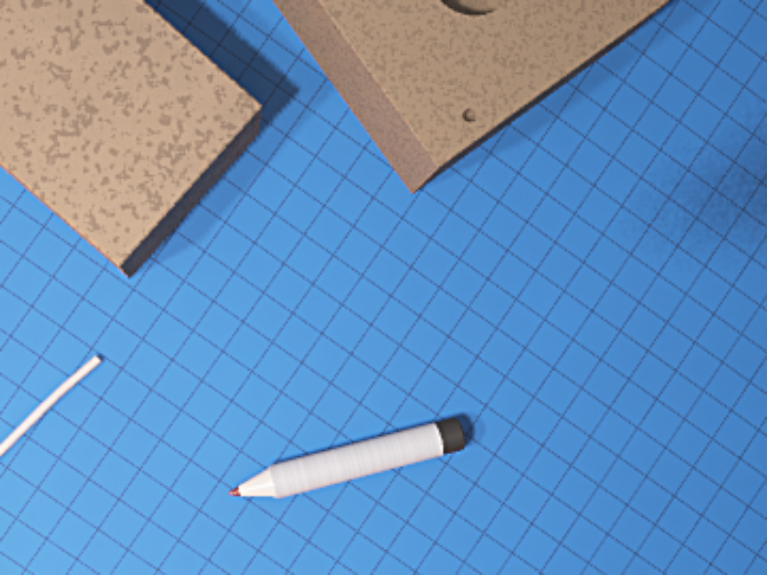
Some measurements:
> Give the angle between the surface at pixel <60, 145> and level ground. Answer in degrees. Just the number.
0
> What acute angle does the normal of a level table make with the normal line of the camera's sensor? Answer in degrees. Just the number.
11
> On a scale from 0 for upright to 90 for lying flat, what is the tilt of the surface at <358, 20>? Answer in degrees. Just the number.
90
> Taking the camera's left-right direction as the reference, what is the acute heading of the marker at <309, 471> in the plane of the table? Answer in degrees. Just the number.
15
